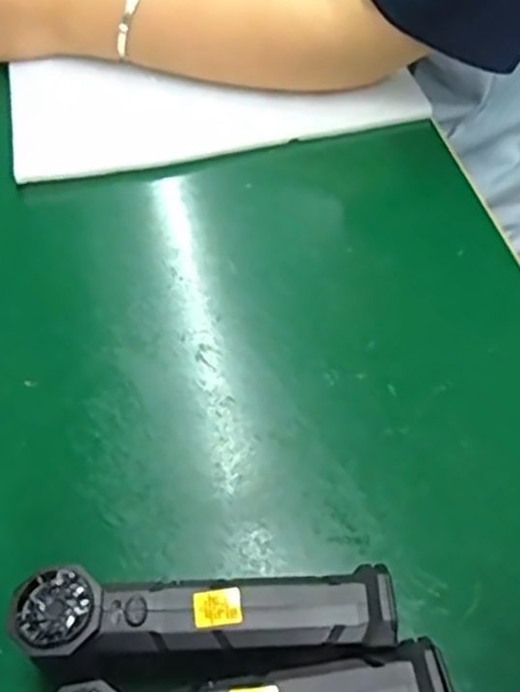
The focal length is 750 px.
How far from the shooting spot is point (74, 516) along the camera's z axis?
1.303 ft

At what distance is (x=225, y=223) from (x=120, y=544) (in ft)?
0.775

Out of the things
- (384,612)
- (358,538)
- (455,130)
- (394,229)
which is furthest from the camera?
(455,130)

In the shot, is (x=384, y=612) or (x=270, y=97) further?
(x=270, y=97)

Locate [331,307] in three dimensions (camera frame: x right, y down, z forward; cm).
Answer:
(4.6, -2.5, 48.7)

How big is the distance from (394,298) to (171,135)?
224 millimetres

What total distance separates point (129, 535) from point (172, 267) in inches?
7.32

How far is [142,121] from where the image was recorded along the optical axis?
59.2 centimetres

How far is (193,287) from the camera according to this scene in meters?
0.489

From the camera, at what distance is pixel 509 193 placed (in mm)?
706

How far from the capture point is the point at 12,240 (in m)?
0.529

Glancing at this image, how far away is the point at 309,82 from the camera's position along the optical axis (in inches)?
22.90

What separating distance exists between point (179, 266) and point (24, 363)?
0.385ft

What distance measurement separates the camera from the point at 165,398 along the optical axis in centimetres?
44.4

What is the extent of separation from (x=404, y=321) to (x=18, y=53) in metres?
0.394

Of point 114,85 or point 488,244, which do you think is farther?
point 114,85

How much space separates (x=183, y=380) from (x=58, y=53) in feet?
1.089

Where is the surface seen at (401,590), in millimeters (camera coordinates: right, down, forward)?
(69, 120, 368)

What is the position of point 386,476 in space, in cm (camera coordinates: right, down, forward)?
(6.8, 7.0, 40.4)

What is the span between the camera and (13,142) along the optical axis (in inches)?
22.51

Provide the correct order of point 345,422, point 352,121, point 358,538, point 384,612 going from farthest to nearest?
point 352,121
point 345,422
point 358,538
point 384,612

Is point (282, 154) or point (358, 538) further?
point (282, 154)

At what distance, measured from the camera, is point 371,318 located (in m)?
0.481
